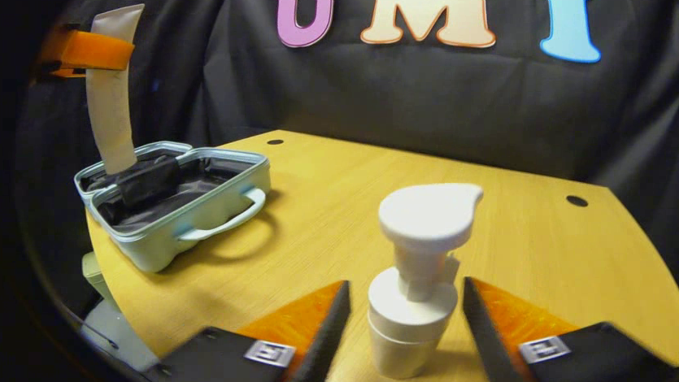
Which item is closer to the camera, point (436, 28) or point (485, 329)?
point (485, 329)

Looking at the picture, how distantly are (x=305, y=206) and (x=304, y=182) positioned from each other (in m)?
0.108

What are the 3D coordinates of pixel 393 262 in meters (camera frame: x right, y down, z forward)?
(0.067, 0.108, 0.328)

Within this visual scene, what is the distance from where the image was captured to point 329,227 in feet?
1.351

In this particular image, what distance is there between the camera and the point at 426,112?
0.655 meters

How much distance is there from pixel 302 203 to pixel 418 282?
39.5 centimetres

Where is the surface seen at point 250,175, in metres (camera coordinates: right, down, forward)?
(-0.151, -0.025, 0.418)

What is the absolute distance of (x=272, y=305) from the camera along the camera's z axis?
26.6 centimetres

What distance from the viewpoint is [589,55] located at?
0.319 metres

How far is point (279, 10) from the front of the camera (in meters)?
0.735

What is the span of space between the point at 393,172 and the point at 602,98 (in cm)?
60.7

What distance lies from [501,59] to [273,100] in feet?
2.617

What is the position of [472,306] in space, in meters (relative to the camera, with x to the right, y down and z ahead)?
(0.064, 0.071, 0.111)

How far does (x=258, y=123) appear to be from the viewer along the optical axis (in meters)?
1.031

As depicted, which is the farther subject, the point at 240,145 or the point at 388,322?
the point at 240,145

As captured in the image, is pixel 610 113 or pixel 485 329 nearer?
pixel 485 329

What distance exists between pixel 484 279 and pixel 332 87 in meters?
0.738

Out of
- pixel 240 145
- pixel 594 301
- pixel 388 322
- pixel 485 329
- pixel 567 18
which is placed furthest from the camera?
pixel 240 145

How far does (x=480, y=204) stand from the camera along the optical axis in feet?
1.474

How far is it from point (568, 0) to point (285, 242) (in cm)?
89.9

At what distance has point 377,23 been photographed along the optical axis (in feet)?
1.968

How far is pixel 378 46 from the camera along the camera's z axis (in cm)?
63.2

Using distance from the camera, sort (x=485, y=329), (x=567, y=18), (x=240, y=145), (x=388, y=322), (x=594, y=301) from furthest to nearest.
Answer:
(x=240, y=145) > (x=567, y=18) > (x=594, y=301) > (x=388, y=322) > (x=485, y=329)
